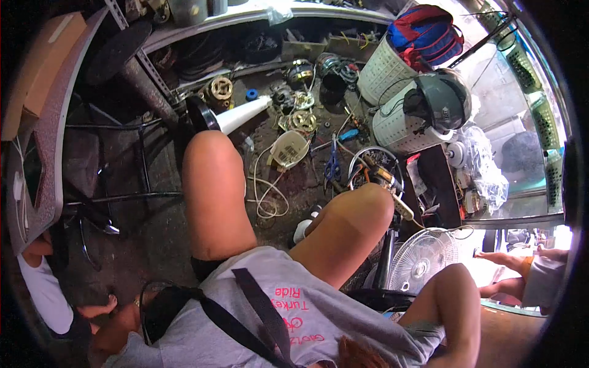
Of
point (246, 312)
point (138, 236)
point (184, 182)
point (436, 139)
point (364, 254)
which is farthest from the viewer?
point (138, 236)

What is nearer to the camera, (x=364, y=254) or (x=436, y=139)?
(x=364, y=254)

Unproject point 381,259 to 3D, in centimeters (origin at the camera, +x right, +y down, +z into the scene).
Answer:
(38.5, 30.5, 66.6)

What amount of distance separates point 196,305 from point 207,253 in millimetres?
193

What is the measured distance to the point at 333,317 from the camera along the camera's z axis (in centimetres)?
21.0

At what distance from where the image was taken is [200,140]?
0.297 meters

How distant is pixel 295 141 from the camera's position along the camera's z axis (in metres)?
0.799

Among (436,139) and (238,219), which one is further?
(436,139)

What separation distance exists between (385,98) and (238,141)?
0.756 meters

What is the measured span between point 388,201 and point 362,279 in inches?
22.40

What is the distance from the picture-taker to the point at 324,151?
0.817 m

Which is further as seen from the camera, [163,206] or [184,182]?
[163,206]

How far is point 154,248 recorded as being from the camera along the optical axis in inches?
27.59

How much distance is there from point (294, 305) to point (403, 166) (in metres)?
0.812

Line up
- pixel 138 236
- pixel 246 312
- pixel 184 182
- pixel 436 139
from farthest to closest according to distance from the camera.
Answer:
pixel 138 236
pixel 436 139
pixel 184 182
pixel 246 312

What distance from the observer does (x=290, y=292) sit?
0.752ft

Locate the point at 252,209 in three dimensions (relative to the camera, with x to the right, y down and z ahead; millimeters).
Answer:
(-142, 100, 761)

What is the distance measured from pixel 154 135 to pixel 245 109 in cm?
47.3

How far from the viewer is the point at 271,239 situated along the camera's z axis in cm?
76.8

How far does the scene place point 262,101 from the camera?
2.425ft

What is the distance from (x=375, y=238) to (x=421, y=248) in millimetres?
592

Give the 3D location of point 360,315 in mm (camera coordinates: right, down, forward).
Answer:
(98, 176, 197)

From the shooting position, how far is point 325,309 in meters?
0.218
